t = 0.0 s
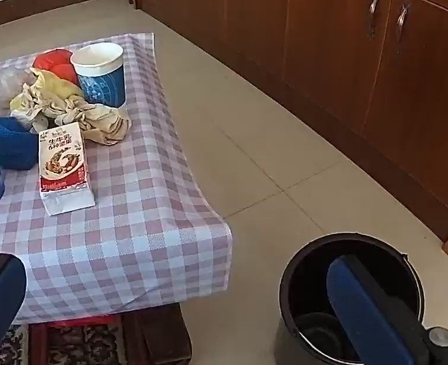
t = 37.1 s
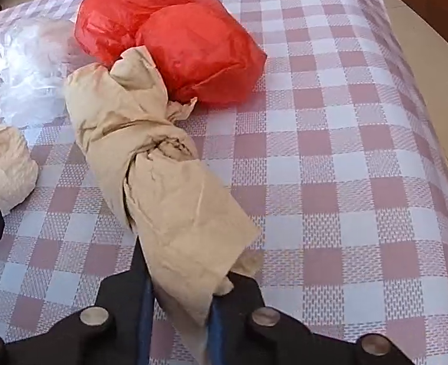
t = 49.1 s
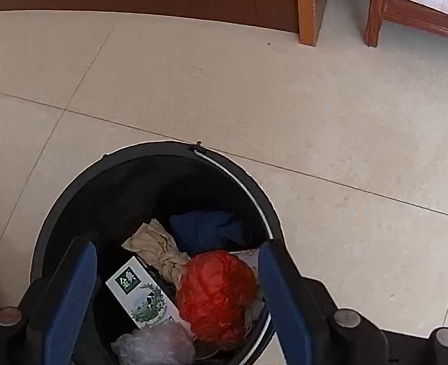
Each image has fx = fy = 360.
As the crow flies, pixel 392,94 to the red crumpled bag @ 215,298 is 0.46 metres.
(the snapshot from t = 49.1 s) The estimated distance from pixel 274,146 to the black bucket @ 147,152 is 0.29 metres.
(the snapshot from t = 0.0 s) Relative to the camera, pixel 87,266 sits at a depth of 0.32 metres.
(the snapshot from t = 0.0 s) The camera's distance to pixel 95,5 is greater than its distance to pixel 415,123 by 1.55 metres.
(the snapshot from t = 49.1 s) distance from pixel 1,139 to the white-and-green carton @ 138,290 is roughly 0.54 metres
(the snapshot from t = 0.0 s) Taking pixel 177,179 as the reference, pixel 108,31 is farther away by 1.56 metres.
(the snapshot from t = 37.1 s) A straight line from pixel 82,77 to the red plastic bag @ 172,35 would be 0.04 metres long.
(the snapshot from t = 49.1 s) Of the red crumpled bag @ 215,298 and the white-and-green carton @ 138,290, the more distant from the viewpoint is the white-and-green carton.
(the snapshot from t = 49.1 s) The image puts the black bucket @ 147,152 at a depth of 0.34 metres.
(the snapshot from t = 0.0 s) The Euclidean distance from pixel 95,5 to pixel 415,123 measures 2.44 metres.
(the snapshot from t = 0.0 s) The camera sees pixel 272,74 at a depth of 1.29 metres.
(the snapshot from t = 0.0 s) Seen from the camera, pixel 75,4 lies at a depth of 2.44 metres.
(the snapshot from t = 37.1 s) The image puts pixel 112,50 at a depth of 0.16 metres.
